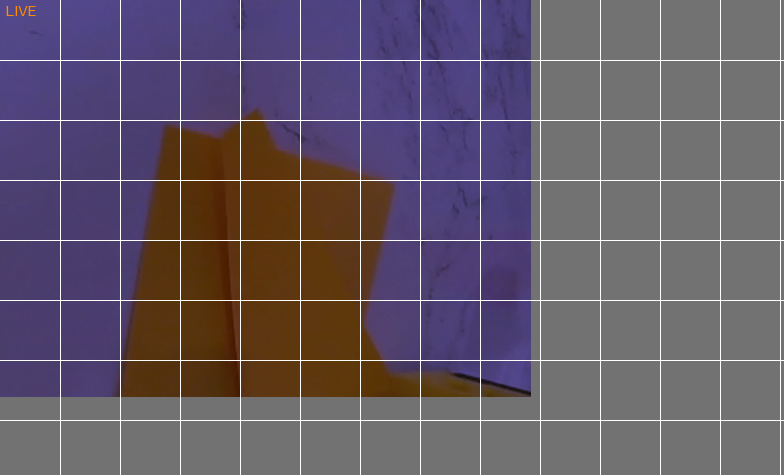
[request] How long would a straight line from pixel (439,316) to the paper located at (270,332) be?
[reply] 4.4 inches.
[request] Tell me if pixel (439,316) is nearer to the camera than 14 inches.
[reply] Yes.
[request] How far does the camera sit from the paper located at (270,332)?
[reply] 6.8 inches.
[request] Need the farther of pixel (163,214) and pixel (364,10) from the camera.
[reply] Pixel (364,10).
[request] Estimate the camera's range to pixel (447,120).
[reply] 9.4 inches.
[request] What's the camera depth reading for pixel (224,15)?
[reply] 5.9 inches.
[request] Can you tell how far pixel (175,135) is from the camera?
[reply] 5.7 inches.
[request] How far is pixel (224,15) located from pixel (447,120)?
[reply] 4.6 inches.
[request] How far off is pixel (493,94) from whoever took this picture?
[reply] 10.3 inches.
